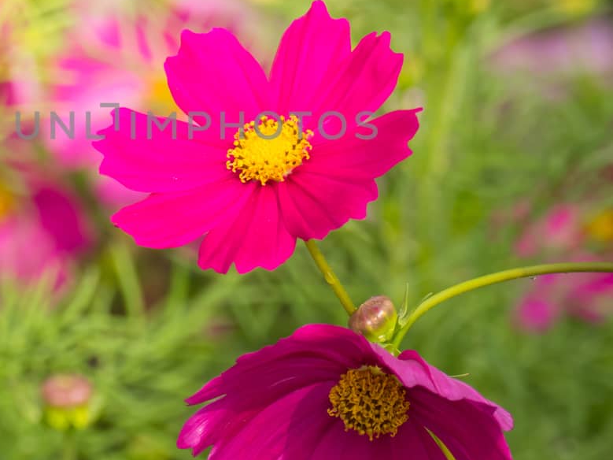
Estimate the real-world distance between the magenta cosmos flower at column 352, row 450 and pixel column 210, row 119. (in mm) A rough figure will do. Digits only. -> 77
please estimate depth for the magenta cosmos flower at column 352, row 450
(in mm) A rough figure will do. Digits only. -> 369
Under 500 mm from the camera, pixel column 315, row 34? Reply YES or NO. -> YES
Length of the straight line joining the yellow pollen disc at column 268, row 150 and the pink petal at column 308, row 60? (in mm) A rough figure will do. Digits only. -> 21
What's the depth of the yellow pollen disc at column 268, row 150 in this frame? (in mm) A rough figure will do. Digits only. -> 379
